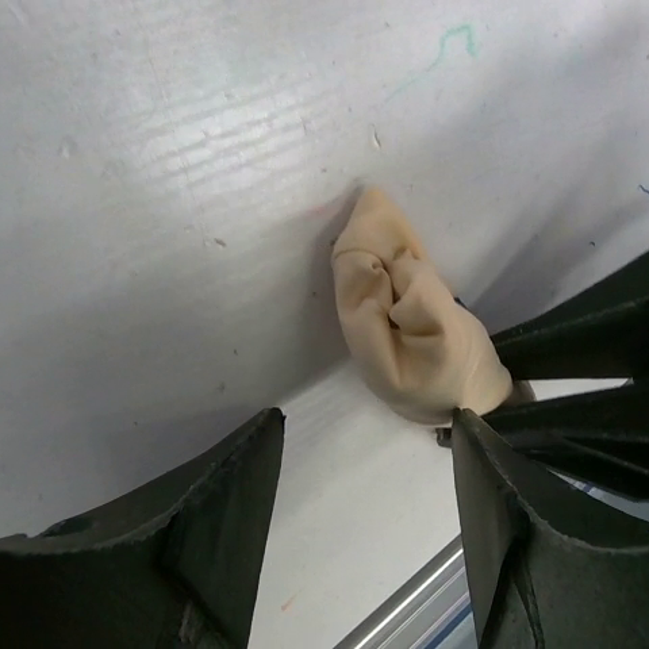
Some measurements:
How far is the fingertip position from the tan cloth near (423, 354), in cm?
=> 2.7 cm.
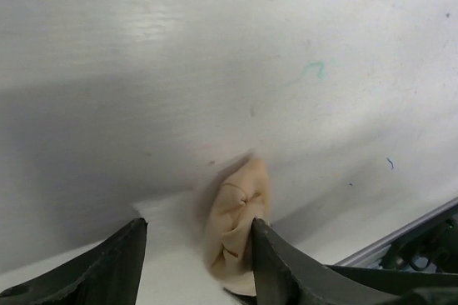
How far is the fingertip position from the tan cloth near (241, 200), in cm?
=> 2.4 cm.
